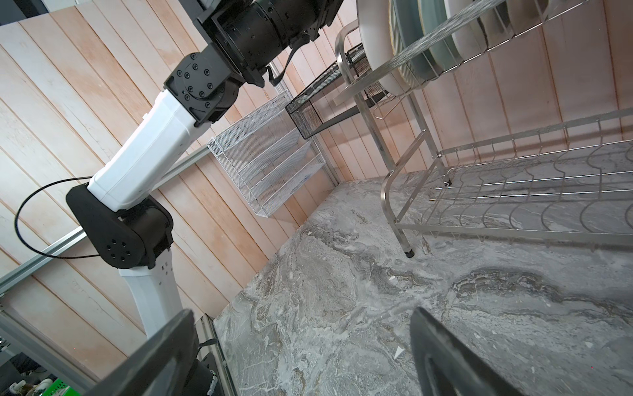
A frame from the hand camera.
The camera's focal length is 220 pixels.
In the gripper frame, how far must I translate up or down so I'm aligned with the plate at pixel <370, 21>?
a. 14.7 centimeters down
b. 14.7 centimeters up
b.
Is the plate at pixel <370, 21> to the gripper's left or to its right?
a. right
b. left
a.
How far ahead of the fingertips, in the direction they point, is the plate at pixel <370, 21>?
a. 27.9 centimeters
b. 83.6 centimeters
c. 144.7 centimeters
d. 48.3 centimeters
a.
